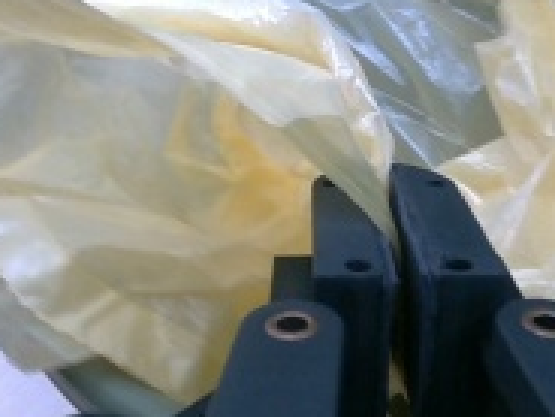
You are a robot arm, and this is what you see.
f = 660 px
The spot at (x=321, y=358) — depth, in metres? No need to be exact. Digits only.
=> 0.07
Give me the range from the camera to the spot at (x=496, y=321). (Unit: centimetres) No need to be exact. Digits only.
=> 7
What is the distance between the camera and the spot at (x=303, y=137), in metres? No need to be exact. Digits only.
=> 0.11
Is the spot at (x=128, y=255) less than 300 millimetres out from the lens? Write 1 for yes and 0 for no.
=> 1
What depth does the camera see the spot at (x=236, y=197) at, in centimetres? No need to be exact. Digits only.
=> 13
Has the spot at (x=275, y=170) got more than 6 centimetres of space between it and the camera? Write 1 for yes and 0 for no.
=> 1
